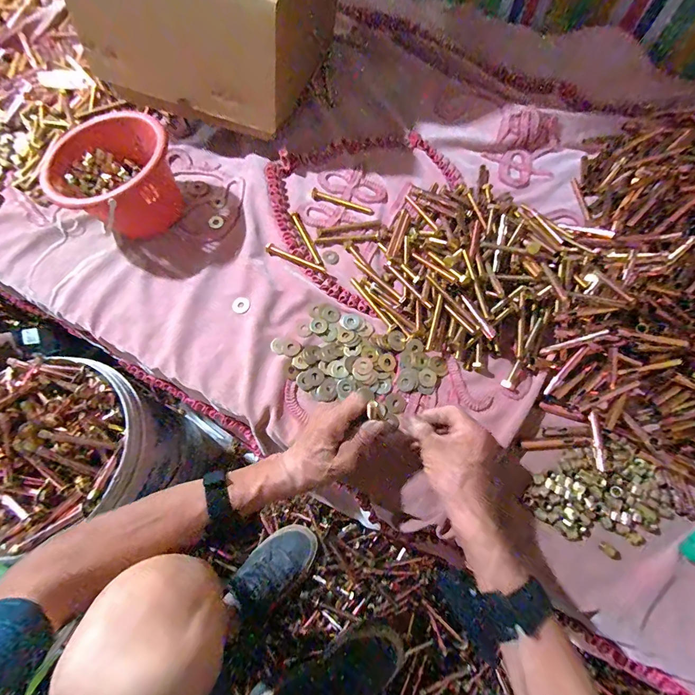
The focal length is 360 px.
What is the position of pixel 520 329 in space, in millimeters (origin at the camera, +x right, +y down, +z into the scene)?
(236, -25, 489)

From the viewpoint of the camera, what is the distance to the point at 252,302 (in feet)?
1.74

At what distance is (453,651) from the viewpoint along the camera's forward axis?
655 millimetres

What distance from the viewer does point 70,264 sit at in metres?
0.56

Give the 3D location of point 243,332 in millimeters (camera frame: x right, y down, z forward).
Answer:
(-149, -22, 514)

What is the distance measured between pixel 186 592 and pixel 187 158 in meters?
0.66

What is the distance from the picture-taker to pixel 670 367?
1.555 ft

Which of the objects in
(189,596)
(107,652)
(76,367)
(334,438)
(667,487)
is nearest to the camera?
(107,652)

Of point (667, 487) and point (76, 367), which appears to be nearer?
point (667, 487)

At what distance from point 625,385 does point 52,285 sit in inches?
32.55

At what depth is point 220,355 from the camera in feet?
1.65

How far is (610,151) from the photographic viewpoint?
63.9 cm

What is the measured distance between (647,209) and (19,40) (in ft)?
3.98

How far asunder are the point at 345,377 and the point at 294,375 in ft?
0.23

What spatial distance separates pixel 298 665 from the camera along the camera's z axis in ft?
2.02

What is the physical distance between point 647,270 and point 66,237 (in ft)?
2.84

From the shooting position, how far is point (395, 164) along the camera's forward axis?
2.081 feet

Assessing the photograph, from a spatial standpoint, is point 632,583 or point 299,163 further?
point 299,163

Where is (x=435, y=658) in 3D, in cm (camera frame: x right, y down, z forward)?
(15.9, 56.5, 65.2)

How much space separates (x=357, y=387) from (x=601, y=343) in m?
0.33

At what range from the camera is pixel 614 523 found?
42.8 centimetres

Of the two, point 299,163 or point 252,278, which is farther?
point 299,163

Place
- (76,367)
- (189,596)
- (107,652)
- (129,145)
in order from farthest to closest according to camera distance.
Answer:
1. (76,367)
2. (129,145)
3. (189,596)
4. (107,652)
